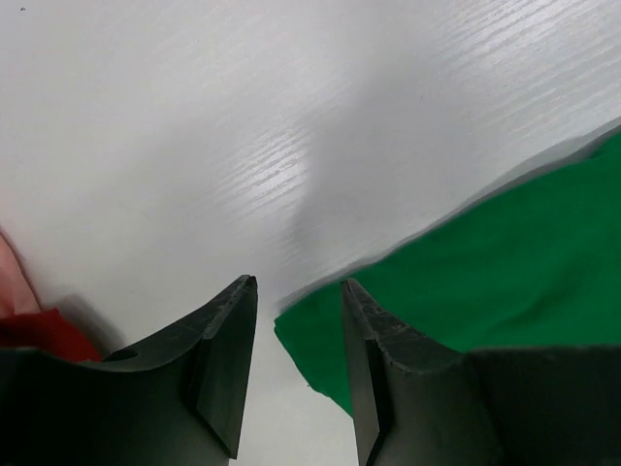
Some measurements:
quick q: point (296, 268) farther from cam than point (439, 30)? Answer yes or no.
yes
Distance of point (297, 77) from the lens?
15.7 cm
Please report the distance between the lens and point (500, 40).
14.1 cm
What's the z-distance of point (580, 216) from the camera?
15.2 cm
Compared to point (216, 437), how much farther from the lens is point (20, 91)?
9.2 cm
Checking: how far is point (216, 437) from point (20, 91)?
18.7 cm
